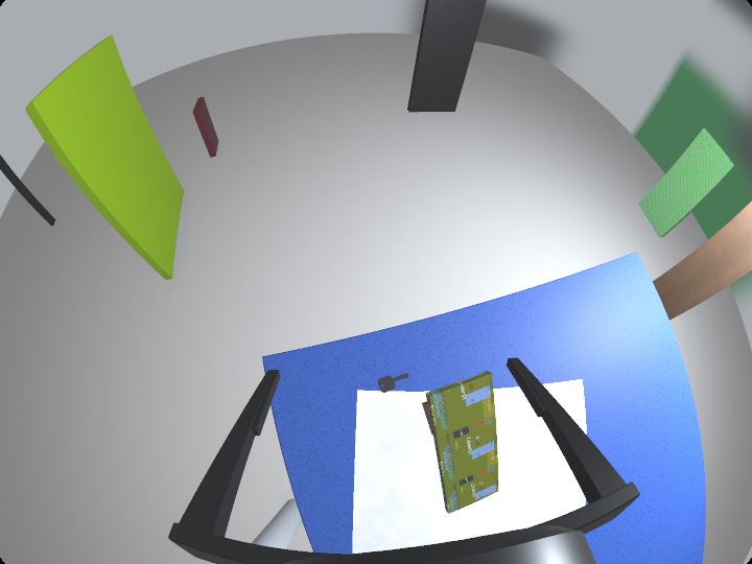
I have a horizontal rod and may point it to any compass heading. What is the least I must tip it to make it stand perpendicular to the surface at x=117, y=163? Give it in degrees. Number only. 0
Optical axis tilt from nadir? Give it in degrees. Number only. 27
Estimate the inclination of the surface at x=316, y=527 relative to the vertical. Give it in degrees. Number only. 90
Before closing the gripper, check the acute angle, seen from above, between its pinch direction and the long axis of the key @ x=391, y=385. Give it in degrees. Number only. 20
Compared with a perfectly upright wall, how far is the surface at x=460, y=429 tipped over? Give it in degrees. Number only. 63
